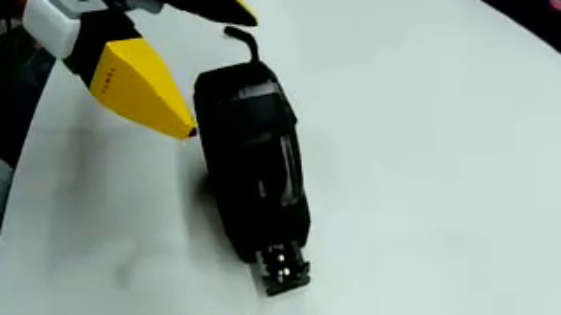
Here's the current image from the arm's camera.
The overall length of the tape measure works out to 4.8 inches.
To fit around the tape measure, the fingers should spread 1.9 inches.
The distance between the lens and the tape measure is 6.9 inches.
